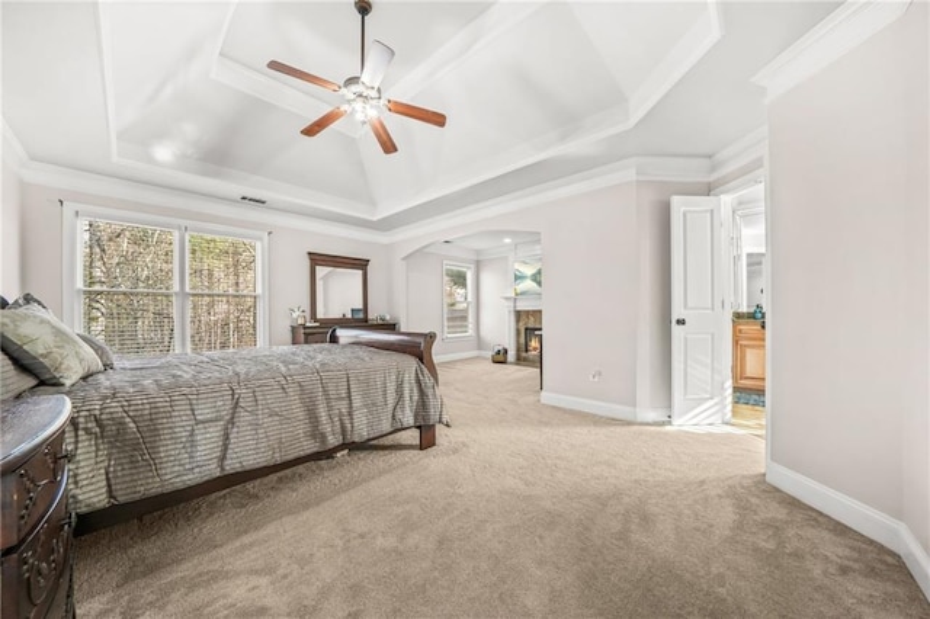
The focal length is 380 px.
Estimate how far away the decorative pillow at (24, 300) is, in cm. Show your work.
Edge pixels: (6, 307), (48, 308)
Actual size ≈ 22.4 cm
Size in pixels = sqrt((48 - 6)^2 + (308 - 307)^2) = 42 px
Distance = focal length * actual size / size in pixels = 380 * 22.4 / 42 = 202.7 cm
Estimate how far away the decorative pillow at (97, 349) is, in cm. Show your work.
Edge pixels: (83, 333), (111, 369)
Actual size ≈ 25.2 cm
Size in pixels = sqrt((111 - 83)^2 + (369 - 333)^2) = 46 px
Distance = focal length * actual size / size in pixels = 380 * 25.2 / 46 = 208.2 cm
